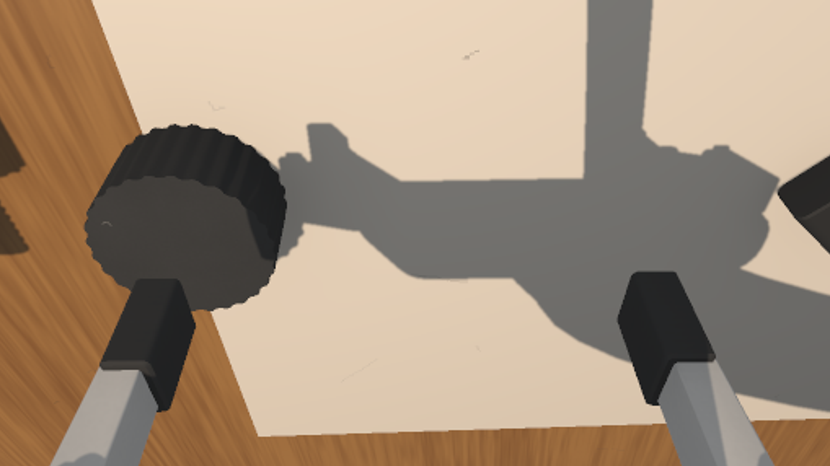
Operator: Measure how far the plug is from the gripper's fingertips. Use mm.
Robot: 143 mm.
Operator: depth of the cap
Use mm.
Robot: 167 mm.
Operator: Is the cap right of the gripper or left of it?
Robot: Left.
